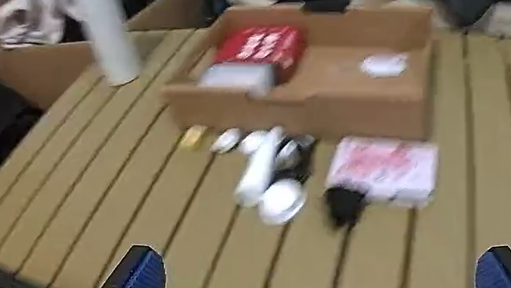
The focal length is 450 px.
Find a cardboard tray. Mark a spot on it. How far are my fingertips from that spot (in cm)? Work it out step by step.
Where the fingertips would meet: at (323, 252), depth ≈ 12.9 cm
Cardboard tray: at (330, 97), depth ≈ 47.1 cm
Forward = object depth - fingertip depth = 47.1 - 12.9 = 34.2 cm
Right of the fingertips ≈ 1.0 cm
Down from the fingertips ≈ -6.8 cm
Distance = √(forward² + right² + down²) = √(34.2² + 1.0² + (-6.8)²) = 34.9 cm
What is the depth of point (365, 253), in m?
0.400
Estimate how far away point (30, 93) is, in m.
0.920
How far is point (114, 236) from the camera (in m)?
0.445
